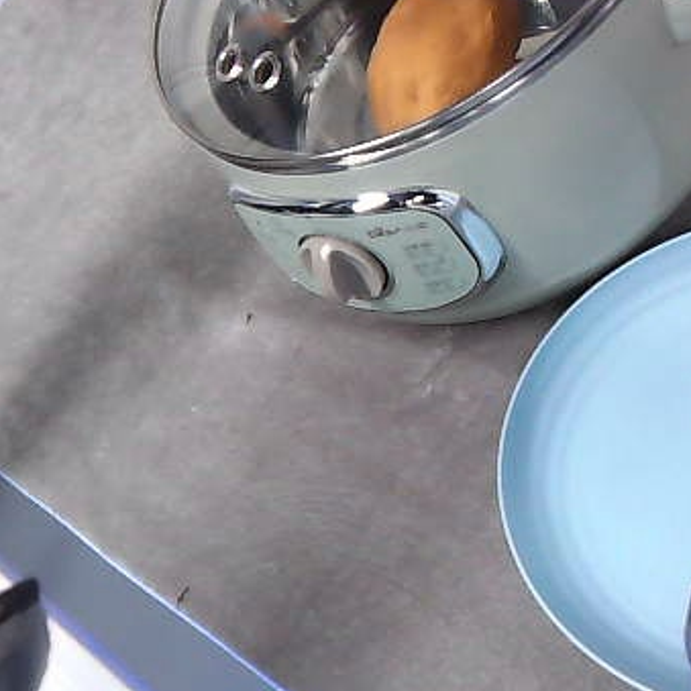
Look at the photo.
After swapping the steamer at (602, 166) with the potato at (445, 39), is the steamer at (602, 166) on the right or left side of the potato at (445, 39), as seen by the camera?

left

Hand placement for shoving the steamer at (602, 166) away from the gripper: right or left side of it, from the camera's view?

left

With y pointing up, when moving the mouse from the steamer at (602, 166) to the potato at (445, 39), is the vertical offset positive or negative?

positive

